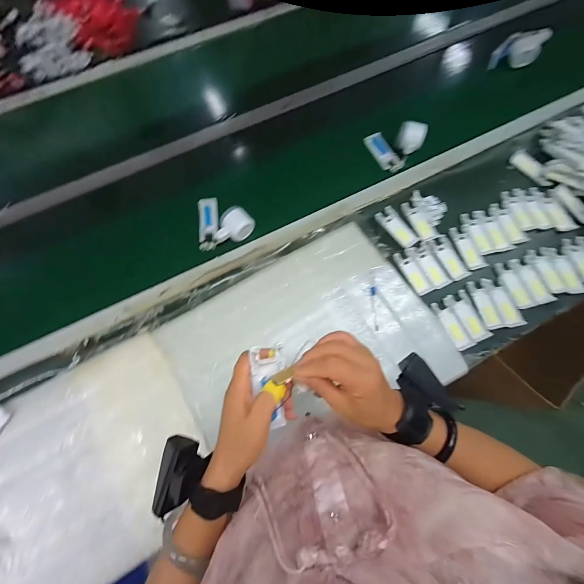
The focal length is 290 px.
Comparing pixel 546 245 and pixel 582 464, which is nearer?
pixel 546 245

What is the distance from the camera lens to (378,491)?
0.249 metres

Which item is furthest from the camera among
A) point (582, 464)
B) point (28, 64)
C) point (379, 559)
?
point (582, 464)

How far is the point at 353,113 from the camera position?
767mm

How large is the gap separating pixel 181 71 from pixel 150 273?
0.649 metres

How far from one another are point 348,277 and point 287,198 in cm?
36.3

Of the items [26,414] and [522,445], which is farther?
[522,445]

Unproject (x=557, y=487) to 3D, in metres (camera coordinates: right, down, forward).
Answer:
(0.248, 0.182, 0.272)

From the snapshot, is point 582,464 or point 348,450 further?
point 582,464

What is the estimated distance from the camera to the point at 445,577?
7.63 inches

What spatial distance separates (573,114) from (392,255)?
1.920ft

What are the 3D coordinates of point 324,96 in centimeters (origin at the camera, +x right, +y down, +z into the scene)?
(8.4, -51.0, 76.0)

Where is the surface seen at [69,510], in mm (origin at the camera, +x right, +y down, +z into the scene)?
(-372, 365, 488)

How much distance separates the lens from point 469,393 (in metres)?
1.430

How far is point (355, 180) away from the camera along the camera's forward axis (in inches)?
32.22

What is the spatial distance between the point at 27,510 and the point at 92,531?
0.381 ft

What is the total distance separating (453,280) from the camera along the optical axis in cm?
62.2

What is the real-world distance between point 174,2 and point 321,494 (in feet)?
4.645

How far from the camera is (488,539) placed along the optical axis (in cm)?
19.5

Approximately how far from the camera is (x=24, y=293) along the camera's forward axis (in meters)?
0.747

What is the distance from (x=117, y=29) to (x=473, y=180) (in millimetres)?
1071

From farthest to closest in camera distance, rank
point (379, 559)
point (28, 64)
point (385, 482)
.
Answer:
point (28, 64)
point (385, 482)
point (379, 559)

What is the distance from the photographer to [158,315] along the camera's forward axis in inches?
23.76
